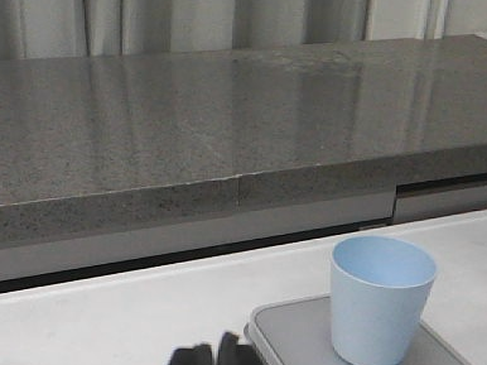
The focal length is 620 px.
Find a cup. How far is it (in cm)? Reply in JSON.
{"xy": [381, 274], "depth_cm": 49.0}
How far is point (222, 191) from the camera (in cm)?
65.6
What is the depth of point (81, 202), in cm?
60.8
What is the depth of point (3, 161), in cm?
68.2
